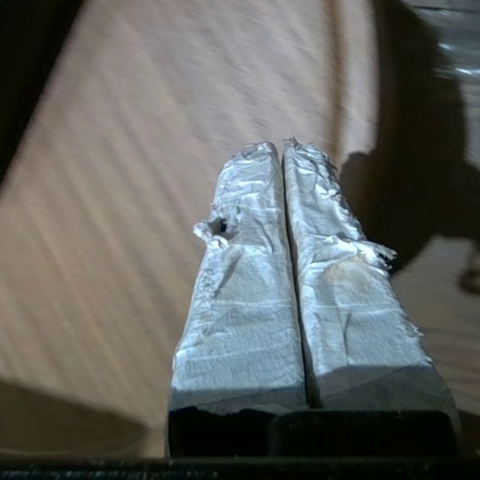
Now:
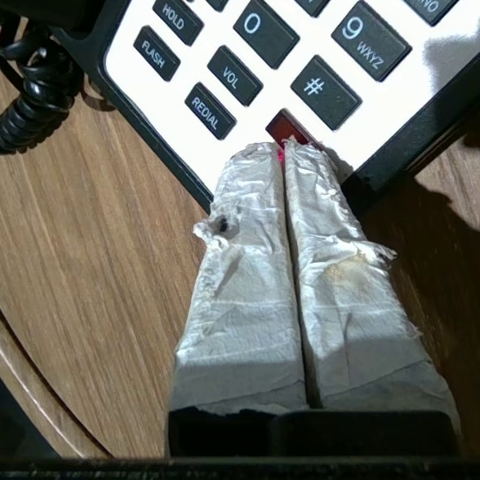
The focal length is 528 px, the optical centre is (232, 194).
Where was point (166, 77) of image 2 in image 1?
out of view
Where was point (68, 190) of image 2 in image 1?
out of view
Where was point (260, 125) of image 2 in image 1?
out of view
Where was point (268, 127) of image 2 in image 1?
out of view
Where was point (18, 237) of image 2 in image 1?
out of view
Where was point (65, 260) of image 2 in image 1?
out of view
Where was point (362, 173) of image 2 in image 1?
out of view
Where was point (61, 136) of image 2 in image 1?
out of view
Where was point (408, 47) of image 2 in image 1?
out of view
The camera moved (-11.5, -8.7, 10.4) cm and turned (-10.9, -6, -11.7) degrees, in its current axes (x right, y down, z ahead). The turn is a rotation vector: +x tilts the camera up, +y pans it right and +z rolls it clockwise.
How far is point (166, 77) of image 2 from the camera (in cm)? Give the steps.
In image 1: out of view, so can't triangulate
Depth ~ 14.4 cm
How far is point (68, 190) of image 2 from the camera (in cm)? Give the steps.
In image 1: out of view, so can't triangulate
Depth ~ 22.0 cm
